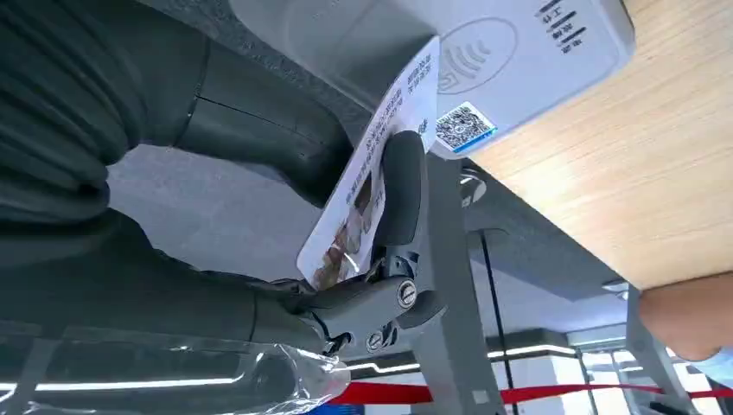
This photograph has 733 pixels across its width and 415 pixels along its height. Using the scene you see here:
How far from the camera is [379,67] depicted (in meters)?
0.14

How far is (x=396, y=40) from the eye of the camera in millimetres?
128

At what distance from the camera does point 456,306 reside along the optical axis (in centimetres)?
107.9

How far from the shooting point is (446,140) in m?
0.17

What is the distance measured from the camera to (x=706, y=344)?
44.0 centimetres

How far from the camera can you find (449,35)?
12.4 cm

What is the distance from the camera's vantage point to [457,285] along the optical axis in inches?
44.77
